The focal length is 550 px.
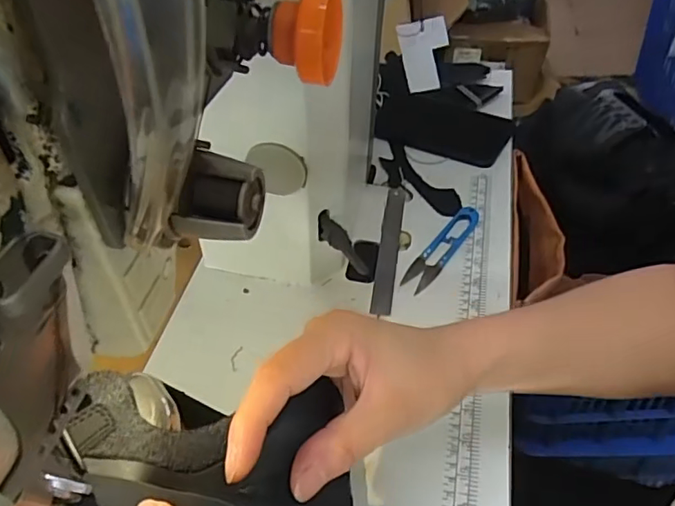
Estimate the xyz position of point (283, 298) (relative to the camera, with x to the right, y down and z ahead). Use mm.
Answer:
(-49, 42, 498)

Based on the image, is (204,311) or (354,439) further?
(204,311)

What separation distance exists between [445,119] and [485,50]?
98.7cm

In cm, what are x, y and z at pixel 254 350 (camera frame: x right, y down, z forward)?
(-6.9, 8.1, 45.8)

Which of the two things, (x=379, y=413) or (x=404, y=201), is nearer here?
(x=379, y=413)

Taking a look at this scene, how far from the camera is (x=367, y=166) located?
62.5 cm

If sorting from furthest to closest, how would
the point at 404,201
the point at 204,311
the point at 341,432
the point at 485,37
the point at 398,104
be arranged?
1. the point at 485,37
2. the point at 398,104
3. the point at 404,201
4. the point at 204,311
5. the point at 341,432

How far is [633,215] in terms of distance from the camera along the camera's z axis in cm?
60.7

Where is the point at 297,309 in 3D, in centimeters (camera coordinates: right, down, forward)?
(-3.6, 5.0, 48.9)

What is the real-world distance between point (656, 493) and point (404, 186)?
0.380 metres

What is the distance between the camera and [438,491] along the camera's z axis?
37.7cm

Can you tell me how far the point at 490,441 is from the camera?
39.9cm

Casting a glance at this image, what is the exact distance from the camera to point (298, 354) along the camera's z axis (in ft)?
0.779

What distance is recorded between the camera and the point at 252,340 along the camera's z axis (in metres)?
0.463

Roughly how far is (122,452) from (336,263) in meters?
0.316

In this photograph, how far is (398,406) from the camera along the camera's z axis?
25.4 cm

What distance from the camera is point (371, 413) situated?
0.247 m

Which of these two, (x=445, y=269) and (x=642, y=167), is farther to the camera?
(x=642, y=167)

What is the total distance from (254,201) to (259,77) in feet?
0.854

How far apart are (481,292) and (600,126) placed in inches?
11.20

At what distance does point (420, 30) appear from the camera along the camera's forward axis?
42.5 centimetres

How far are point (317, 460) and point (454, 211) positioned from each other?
14.76 inches

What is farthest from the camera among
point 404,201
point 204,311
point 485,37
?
point 485,37
